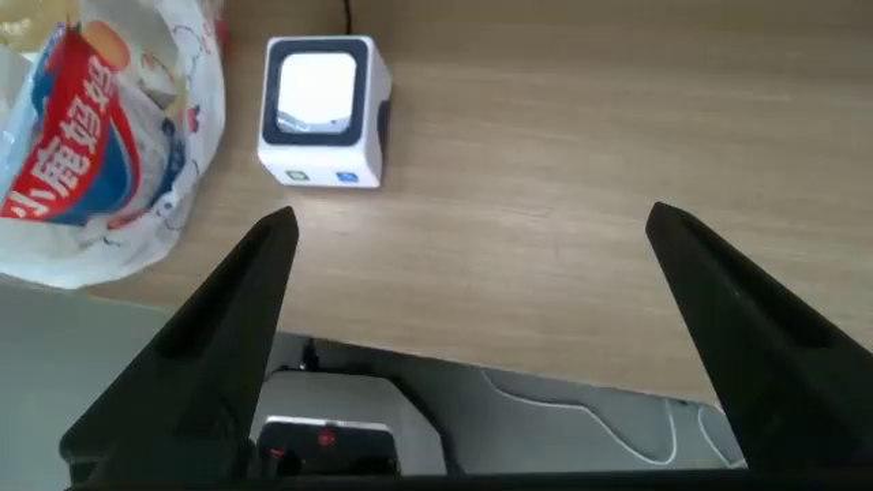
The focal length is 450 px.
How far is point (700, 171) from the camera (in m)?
0.388
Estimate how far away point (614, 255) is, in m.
0.379
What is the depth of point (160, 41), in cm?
41.8
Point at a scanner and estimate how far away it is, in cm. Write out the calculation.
Pixel: (321, 109)
Edge pixels: (319, 185), (329, 36)
Apparent size = √((329 − 319)² + (185 − 36)²) = 149 px
True size ≈ 12.7 cm
Distance from the camera = focal length × true size ÷ apparent size = 450 × 12.7 ÷ 149 = 38.4 cm
